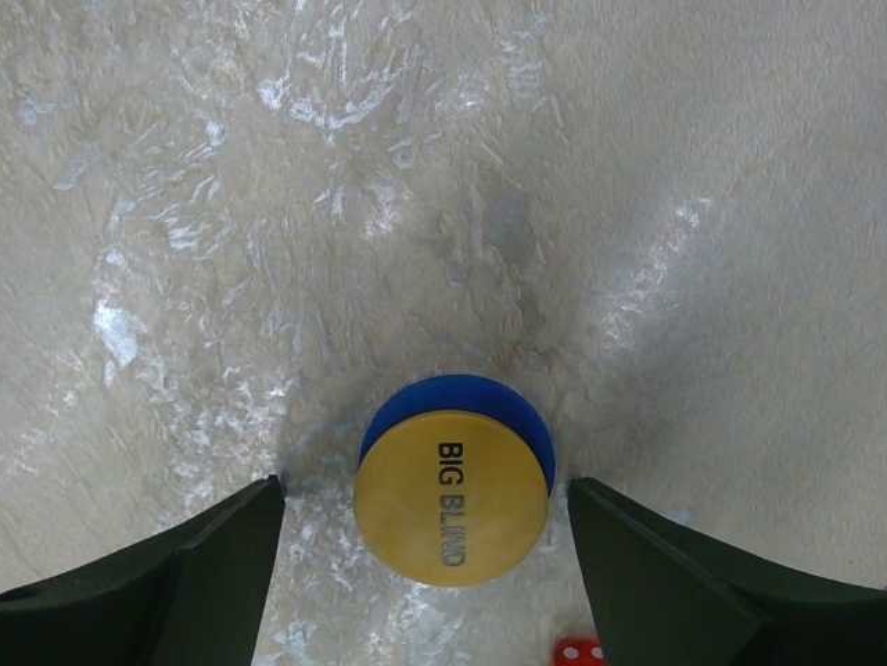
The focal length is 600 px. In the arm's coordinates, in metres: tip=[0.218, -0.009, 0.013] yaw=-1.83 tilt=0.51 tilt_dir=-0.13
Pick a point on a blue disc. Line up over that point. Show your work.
Blue disc: pixel (474, 394)
Spot straight below the gripper: (425, 487)
Gap right in the picture ≈ 0.012 m
Gap up in the picture ≈ 0.023 m
Picture right, in the arm's axes = (cos(yaw), sin(yaw)) = (cos(-1.83), sin(-1.83)) = (-0.256, -0.967)
Picture up, in the arm's axes = (-sin(yaw), cos(yaw)) = (0.967, -0.256)
Move = gap right × picture right + gap up × picture up = 0.012 × (-0.256, -0.967) + 0.023 × (0.967, -0.256) = (0.019, -0.017) m
New position = tip + move = (0.218, -0.009) + (0.019, -0.017) = (0.237, -0.026) m
Length of the move = √(0.019² + (-0.017)²) = 0.025 m
Already lined up (within 0.02 m)? 0.025 ≥ 0.02, so no
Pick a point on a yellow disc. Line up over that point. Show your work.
Yellow disc: pixel (451, 484)
Spot straight below the gripper: (425, 487)
Gap right in the picture ≈ 0.006 m
Gap up in the picture ≈ 0.001 m
Picture right, in the arm's axes = (cos(yaw), sin(yaw)) = (cos(-1.83), sin(-1.83)) = (-0.256, -0.967)
Picture up, in the arm's axes = (-sin(yaw), cos(yaw)) = (0.967, -0.256)
Move = gap right × picture right + gap up × picture up = 0.006 × (-0.256, -0.967) + 0.001 × (0.967, -0.256) = (-0.001, -0.006) m
New position = tip + move = (0.218, -0.009) + (-0.001, -0.006) = (0.217, -0.015) m
Length of the move = √((-0.001)² + (-0.006)²) = 0.006 m
Already lined up (within 0.02 m)? 0.006 < 0.02, so yes
